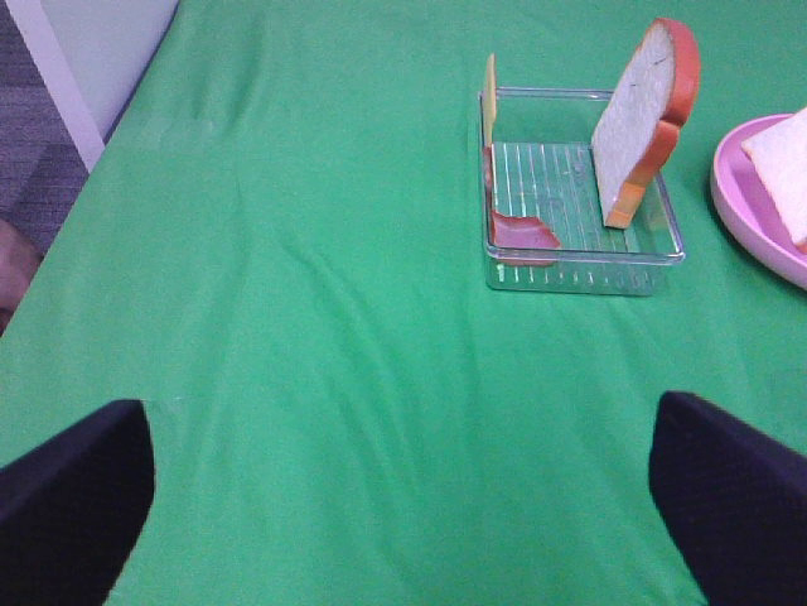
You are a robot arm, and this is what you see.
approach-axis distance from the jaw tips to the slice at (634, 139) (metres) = 0.361
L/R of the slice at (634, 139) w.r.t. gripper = right
